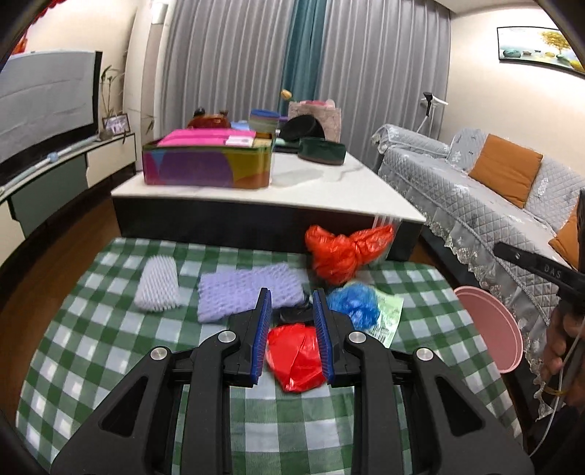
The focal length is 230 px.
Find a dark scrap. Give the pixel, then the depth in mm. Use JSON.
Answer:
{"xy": [292, 314], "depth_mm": 266}

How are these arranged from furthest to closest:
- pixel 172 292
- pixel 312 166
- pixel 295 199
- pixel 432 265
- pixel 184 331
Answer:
pixel 432 265 > pixel 312 166 > pixel 295 199 > pixel 172 292 > pixel 184 331

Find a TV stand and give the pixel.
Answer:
[55, 164]

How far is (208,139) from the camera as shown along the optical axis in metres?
0.38

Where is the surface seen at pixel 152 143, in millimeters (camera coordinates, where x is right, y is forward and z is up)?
(-278, 355, 189)

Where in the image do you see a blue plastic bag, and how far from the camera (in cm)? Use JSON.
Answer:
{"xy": [356, 305], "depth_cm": 25.5}

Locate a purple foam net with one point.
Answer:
[248, 292]

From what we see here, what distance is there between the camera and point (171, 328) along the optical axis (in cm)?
23.6

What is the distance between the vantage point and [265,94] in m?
1.75

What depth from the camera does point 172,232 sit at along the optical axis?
1.184 ft

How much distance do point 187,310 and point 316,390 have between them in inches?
7.45

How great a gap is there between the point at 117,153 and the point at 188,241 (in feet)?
4.68

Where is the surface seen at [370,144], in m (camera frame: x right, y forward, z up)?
(0.790, 2.051, 0.953)

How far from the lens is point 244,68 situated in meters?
1.60

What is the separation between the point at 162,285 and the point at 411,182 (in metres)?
1.36

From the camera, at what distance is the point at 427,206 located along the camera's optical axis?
3.402ft

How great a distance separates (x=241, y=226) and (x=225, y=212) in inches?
1.38

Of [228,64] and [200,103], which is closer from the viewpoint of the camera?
[228,64]

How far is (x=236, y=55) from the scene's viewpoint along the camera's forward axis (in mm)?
1514

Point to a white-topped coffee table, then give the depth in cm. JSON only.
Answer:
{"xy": [329, 190], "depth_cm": 41.8}

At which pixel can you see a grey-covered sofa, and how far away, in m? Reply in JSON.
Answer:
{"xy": [463, 193], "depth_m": 0.771}

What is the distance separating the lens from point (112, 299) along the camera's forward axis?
0.800 ft

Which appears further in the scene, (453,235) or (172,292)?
(453,235)
